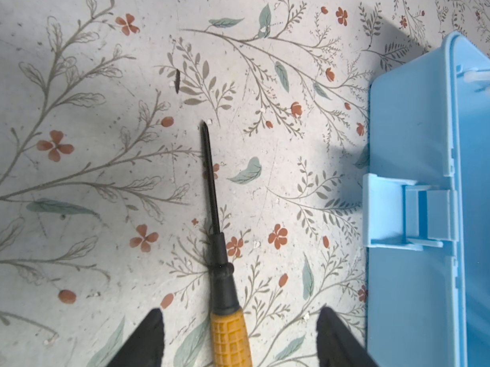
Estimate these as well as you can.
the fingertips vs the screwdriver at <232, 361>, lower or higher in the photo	higher
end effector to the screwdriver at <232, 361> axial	3 centimeters
